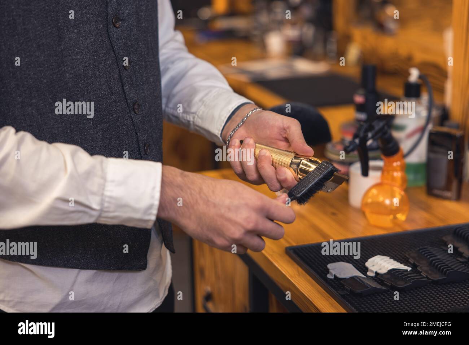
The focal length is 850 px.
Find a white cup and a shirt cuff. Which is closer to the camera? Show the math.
White cup: at (362, 181), depth ≈ 159.5 cm
Shirt cuff: at (131, 193), depth ≈ 113.5 cm
Comparison: 113.5 < 159.5
Closer: shirt cuff
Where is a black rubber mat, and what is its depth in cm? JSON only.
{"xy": [317, 89], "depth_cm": 254.6}
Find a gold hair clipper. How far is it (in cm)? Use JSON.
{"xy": [305, 173], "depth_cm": 126.0}
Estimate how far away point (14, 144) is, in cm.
112.5
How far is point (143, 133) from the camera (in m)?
1.363
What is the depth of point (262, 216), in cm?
114.7
